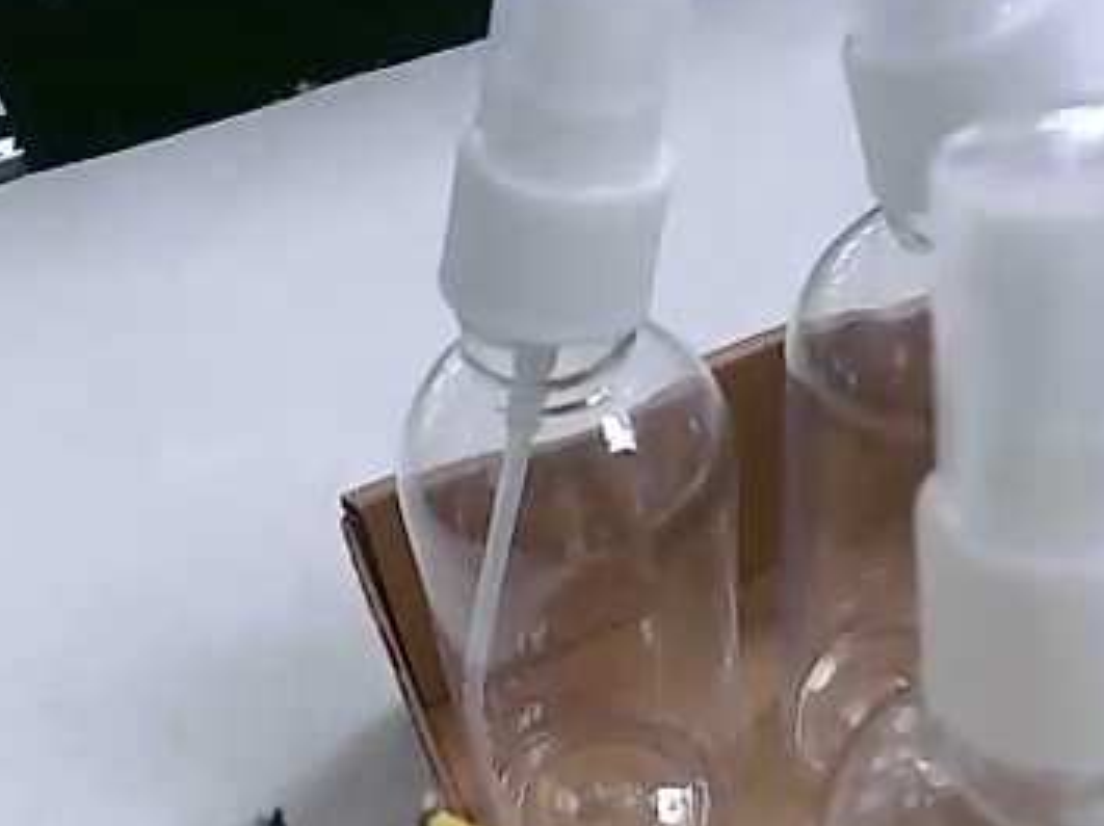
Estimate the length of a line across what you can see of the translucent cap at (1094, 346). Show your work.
Real size ~ 4.4 cm
Opposite edges: (1094, 107), (1094, 771)
Size in pixels = 771 - 107 = 664 px
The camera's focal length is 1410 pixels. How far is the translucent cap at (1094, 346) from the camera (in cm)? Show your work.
Depth = focal length * real size / size in pixels = 1410 * 4.4 / 664 = 9.3 cm
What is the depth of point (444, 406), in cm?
16.3
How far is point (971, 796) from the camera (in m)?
0.111
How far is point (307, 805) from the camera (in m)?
0.245
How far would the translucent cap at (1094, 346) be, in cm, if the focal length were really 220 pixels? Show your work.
Depth = focal length * real size / size in pixels = 220 * 4.4 / 664 = 1.5 cm
